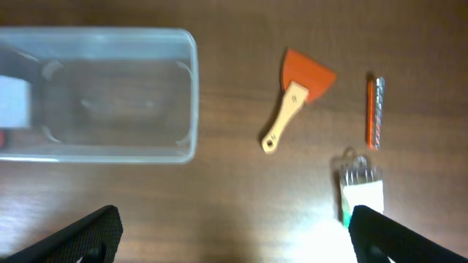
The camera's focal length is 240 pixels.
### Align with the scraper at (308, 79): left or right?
right

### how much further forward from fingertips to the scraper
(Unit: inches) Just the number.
13.8

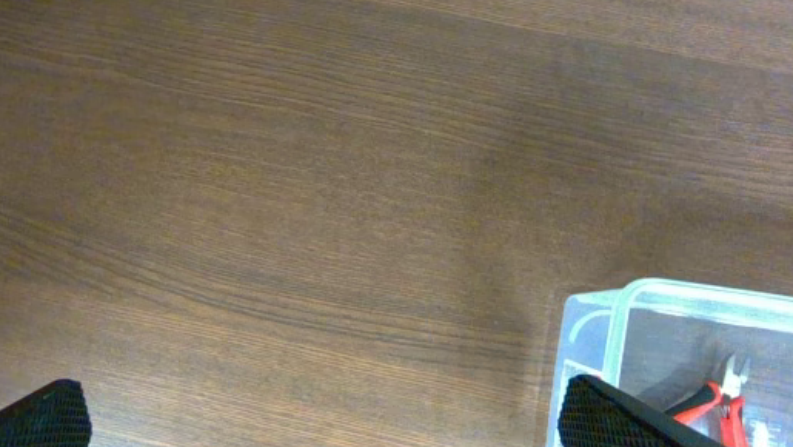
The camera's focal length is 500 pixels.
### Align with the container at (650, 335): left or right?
right

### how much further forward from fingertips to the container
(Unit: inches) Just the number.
9.0

